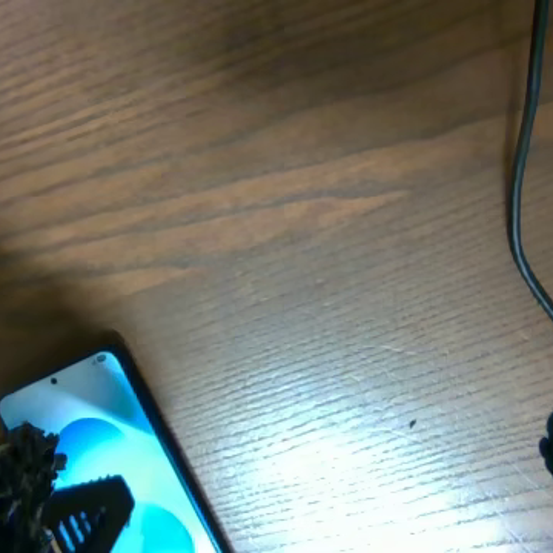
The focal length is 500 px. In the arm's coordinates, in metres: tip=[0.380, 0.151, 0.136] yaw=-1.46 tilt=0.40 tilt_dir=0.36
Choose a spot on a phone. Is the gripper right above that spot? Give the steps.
Phone: at (88, 404)
Spot straight below the gripper: (311, 334)
Gap right in the picture ~ -0.109 m
Gap up in the picture ~ -0.036 m
Picture right, in the arm's axes = (cos(yaw), sin(yaw)) = (cos(-1.46), sin(-1.46)) = (0.111, -0.994)
Picture up, in the arm's axes = (-sin(yaw), cos(yaw)) = (0.994, 0.111)
Move = gap right * picture right + gap up * picture up = -0.109 * (0.111, -0.994) + (-0.036) * (0.994, 0.111) = (-0.048, 0.104) m
Goal = tip + move = (0.380, 0.151) + (-0.048, 0.104) = (0.332, 0.255) m
Length of the move = sqrt((-0.048)**2 + 0.104**2) = 0.115 m
Lined up (within 0.02 m)? 0.115 >= 0.02, so no
